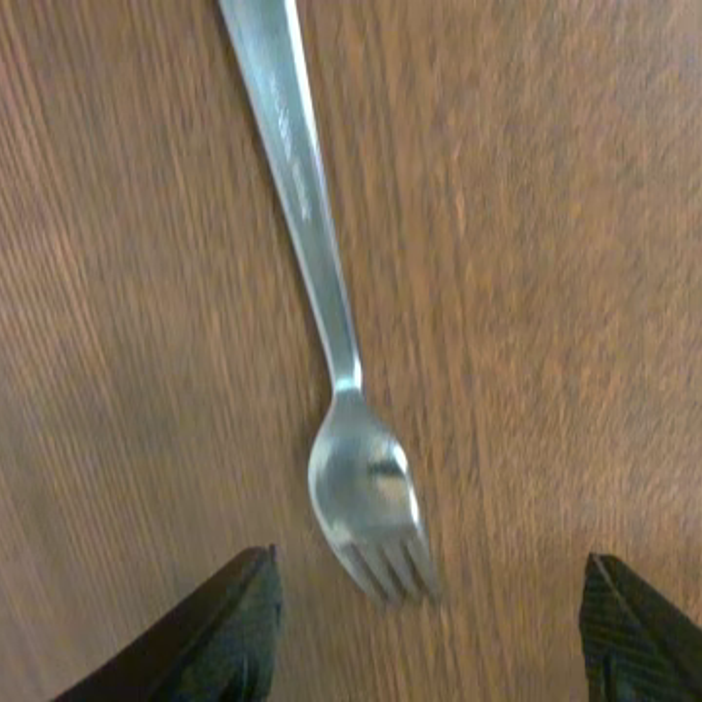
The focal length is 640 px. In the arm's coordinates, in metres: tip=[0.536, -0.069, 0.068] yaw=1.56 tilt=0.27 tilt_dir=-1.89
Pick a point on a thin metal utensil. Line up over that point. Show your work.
Thin metal utensil: at (365, 507)
Where the gripper would land: (494, 398)
Error right in the image ≈ -0.032 m
Error up in the image ≈ -0.031 m
Image right, in the arm's axes = (cos(yaw), sin(yaw)) = (cos(1.56), sin(1.56)) = (0.011, 1.000)
Image up, in the arm's axes = (-sin(yaw), cos(yaw)) = (-1.000, 0.011)
Move = error right × image right + error up × image up = -0.032 × (0.011, 1.000) + (-0.031) × (-1.000, 0.011) = (0.031, -0.032) m
Goal = tip + move = (0.536, -0.069) + (0.031, -0.032) = (0.567, -0.101) m
Length of the move = √(0.031² + (-0.032)²) = 0.045 m
Lined up before moving (within 0.02 m)? 0.045 ≥ 0.02, so no
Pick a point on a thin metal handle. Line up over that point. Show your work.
Thin metal handle: at (301, 194)
Where the gripper would land: (494, 398)
Error right in the image ≈ -0.046 m
Error up in the image ≈ 0.050 m
Image right, in the arm's axes = (cos(yaw), sin(yaw)) = (cos(1.56), sin(1.56)) = (0.011, 1.000)
Image up, in the arm's axes = (-sin(yaw), cos(yaw)) = (-1.000, 0.011)
Move = error right × image right + error up × image up = -0.046 × (0.011, 1.000) + 0.050 × (-1.000, 0.011) = (-0.051, -0.045) m
Goal = tip + move = (0.536, -0.069) + (-0.051, -0.045) = (0.485, -0.114) m
Length of the move = √((-0.051)² + (-0.045)²) = 0.068 m
Lined up before moving (within 0.02 m)? 0.068 ≥ 0.02, so no
